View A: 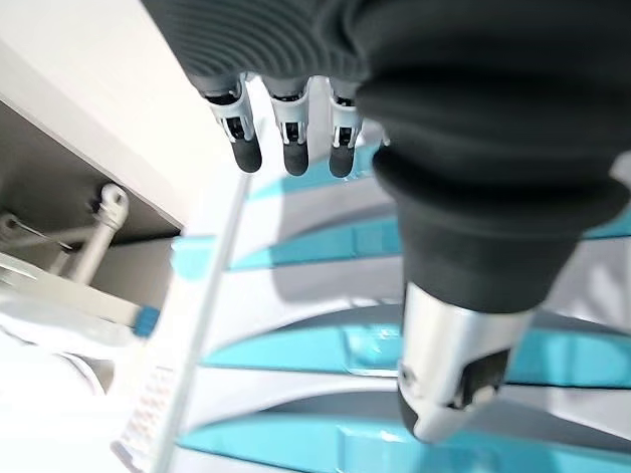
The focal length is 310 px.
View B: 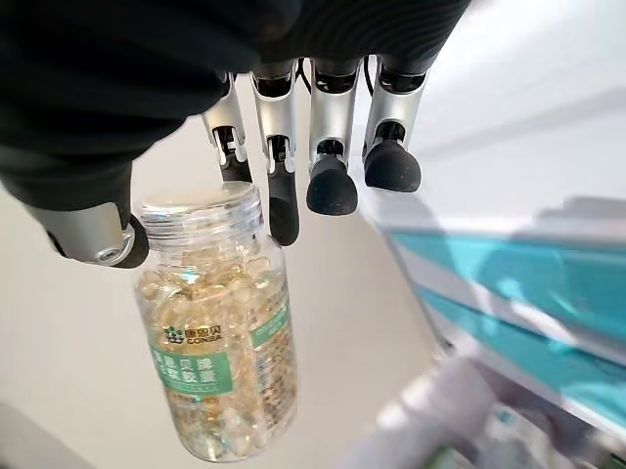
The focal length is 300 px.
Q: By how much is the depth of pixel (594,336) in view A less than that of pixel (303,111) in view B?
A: 38.6 cm.
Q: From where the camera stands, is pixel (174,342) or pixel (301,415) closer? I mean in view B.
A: Pixel (174,342).
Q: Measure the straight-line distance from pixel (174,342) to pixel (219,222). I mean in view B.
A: 4.0 cm.
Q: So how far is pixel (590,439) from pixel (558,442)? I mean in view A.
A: 1.6 cm.
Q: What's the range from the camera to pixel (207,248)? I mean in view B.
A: 9.7 cm.
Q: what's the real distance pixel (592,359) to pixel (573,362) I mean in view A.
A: 1.0 cm.
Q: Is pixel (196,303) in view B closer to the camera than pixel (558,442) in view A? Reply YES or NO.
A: YES.
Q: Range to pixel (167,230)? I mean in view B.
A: 9.4 cm.
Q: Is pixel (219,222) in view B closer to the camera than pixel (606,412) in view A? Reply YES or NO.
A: YES.
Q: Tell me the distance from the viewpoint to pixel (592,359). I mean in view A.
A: 18.9 cm.
